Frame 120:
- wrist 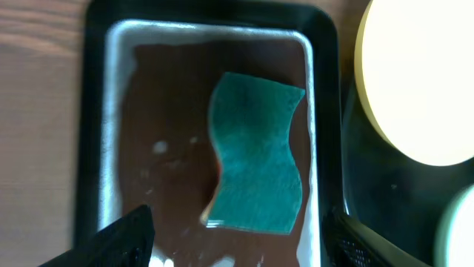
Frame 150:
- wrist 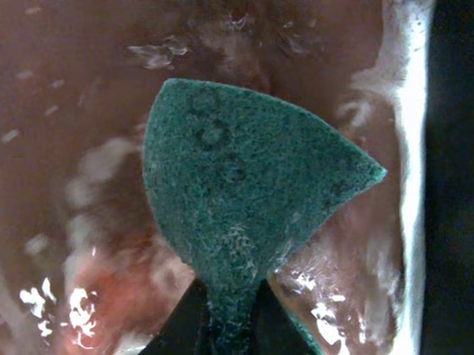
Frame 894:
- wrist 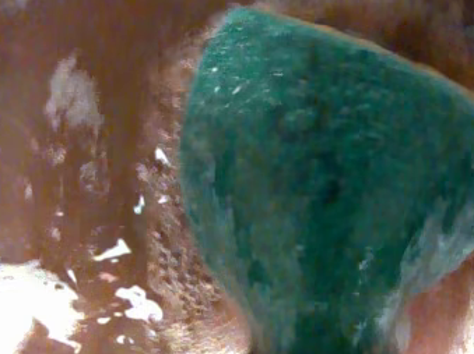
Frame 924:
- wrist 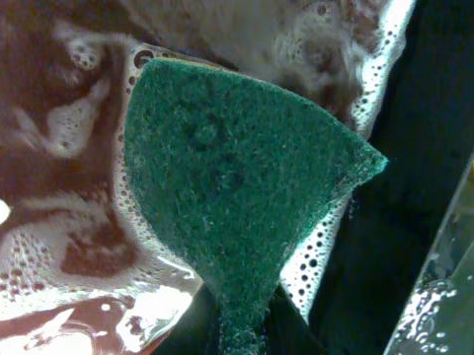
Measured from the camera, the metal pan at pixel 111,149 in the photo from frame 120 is 7.3 inches away.
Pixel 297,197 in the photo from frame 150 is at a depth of 3.2 inches.
